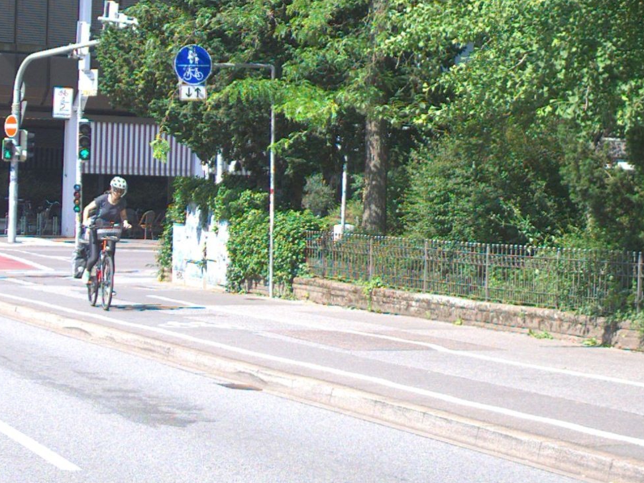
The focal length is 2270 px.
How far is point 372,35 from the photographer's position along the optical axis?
1310 inches

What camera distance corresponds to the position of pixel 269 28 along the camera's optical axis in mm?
32893

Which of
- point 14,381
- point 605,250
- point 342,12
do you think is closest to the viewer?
point 14,381

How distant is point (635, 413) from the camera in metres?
16.5

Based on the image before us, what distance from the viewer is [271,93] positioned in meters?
31.6

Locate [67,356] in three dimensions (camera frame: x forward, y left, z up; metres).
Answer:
(22.75, 2.56, -1.14)

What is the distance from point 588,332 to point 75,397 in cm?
849

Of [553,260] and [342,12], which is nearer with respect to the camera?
[553,260]

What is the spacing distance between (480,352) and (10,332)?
6.14m

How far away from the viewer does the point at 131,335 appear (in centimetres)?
2508

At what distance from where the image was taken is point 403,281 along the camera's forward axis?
30.8 meters

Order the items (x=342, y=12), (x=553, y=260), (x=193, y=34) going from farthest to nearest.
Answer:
(x=193, y=34) → (x=342, y=12) → (x=553, y=260)

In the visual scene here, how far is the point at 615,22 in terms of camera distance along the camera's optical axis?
21.3 m

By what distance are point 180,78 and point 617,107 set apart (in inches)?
624

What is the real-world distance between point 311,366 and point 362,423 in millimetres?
3635

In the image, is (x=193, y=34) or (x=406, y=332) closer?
(x=406, y=332)

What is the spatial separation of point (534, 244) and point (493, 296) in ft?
4.46

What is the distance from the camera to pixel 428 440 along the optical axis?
15503 mm

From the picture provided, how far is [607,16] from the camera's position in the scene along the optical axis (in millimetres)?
21401

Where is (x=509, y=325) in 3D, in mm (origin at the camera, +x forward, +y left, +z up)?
(26948, -2217, -986)

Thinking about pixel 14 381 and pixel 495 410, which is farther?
pixel 14 381

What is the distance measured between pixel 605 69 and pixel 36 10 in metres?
44.1

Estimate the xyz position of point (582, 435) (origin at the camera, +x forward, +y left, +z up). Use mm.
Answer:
(14852, -1688, -1252)
